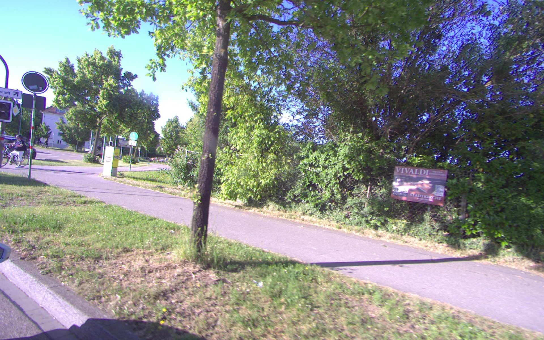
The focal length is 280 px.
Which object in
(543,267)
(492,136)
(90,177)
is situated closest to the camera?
(543,267)

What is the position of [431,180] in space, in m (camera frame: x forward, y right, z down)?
(6.88, 3.89, 0.08)

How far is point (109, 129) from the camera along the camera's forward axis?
28.0 metres

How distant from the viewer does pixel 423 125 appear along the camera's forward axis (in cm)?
845

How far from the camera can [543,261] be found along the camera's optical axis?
569cm

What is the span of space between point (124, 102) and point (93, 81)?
3.13 m

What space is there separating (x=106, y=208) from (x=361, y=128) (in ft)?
23.1

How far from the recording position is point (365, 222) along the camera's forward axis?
286 inches

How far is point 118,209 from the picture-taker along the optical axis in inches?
264

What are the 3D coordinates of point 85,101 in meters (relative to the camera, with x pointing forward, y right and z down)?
(23.83, -16.00, -6.23)

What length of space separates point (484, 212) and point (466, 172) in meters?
0.99

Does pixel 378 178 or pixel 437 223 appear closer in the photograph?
pixel 437 223

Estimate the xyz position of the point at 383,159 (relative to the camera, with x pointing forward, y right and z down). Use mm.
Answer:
(7880, 3105, -484)

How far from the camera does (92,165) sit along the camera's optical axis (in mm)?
23249

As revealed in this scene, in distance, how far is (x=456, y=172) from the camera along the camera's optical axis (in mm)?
7457

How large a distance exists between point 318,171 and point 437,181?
309 centimetres

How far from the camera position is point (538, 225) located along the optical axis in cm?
572

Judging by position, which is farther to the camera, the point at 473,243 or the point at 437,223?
the point at 437,223

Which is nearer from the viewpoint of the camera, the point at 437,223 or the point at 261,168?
the point at 437,223

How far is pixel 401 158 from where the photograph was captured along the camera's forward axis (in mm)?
7716

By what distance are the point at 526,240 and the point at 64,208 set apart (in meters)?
9.77

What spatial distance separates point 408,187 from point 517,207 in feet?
7.05

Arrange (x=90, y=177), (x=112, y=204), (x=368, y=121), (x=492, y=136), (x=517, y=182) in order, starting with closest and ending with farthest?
(x=517, y=182)
(x=492, y=136)
(x=112, y=204)
(x=368, y=121)
(x=90, y=177)
